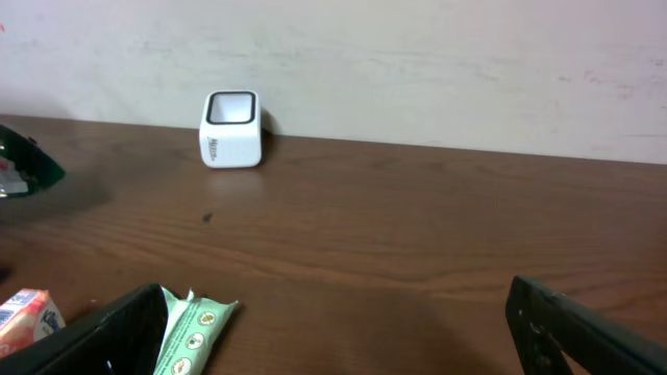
Input: Any idea how wide the white barcode scanner is?
1. 5 centimetres
2. 17 centimetres
3. 32 centimetres
4. 9 centimetres
Output: 4
Input: So which is further, the white barcode scanner or the mint packet?
1. the white barcode scanner
2. the mint packet
Output: 1
